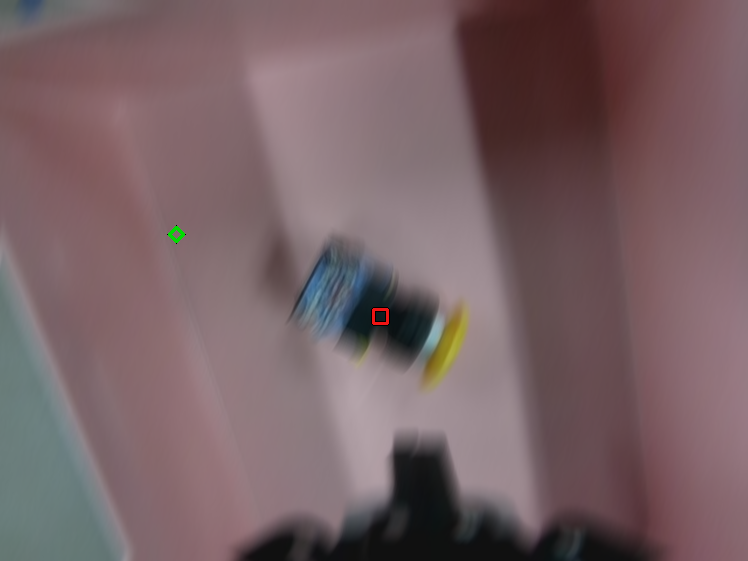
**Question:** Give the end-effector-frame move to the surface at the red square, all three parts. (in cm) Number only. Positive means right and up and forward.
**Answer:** (-1.1, 3.3, 8.8)

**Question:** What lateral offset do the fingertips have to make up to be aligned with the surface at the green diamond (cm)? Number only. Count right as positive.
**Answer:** -10.9

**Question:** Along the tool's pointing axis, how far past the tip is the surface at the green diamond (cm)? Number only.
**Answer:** 10.9

